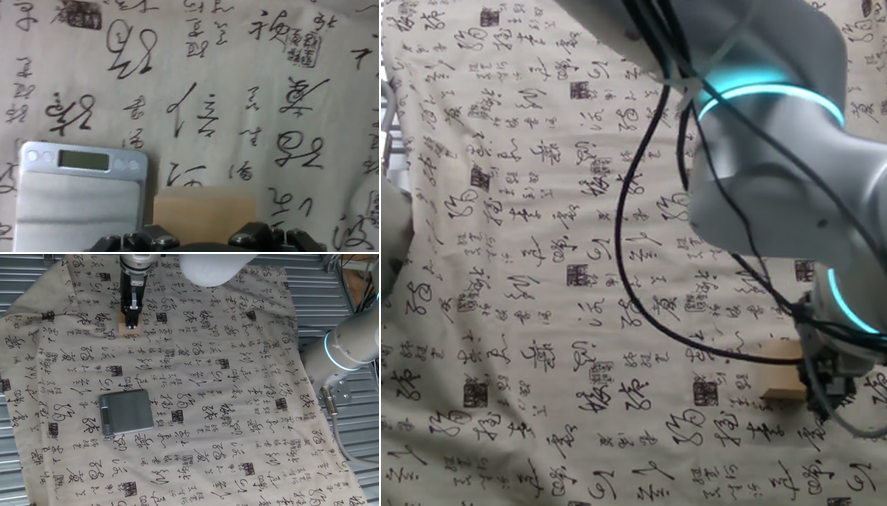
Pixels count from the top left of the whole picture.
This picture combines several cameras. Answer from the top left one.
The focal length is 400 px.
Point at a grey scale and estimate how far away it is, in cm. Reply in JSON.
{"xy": [77, 201], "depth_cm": 33.4}
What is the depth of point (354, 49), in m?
0.331
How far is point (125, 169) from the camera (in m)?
0.336
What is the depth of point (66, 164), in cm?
33.6
